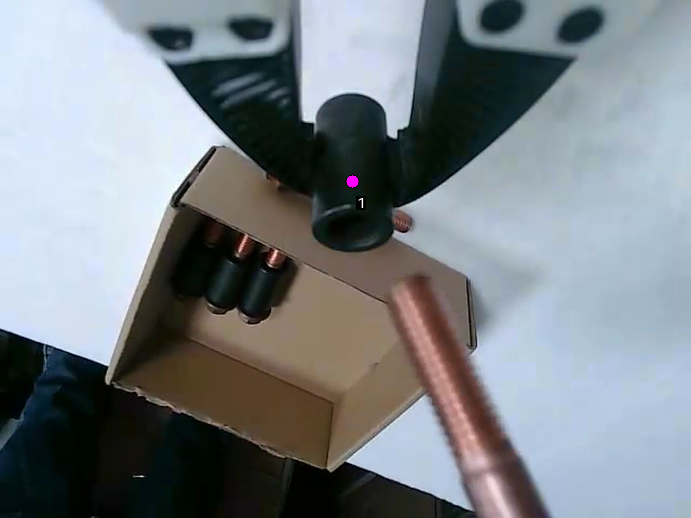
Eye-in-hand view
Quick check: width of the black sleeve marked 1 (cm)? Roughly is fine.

The black sleeve marked 1 is approximately 2 cm in width.

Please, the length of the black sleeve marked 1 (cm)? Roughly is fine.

Measured end to end, the black sleeve marked 1 is approximately 4 cm.

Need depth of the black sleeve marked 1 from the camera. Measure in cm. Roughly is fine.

The depth of the black sleeve marked 1 is 11 cm.

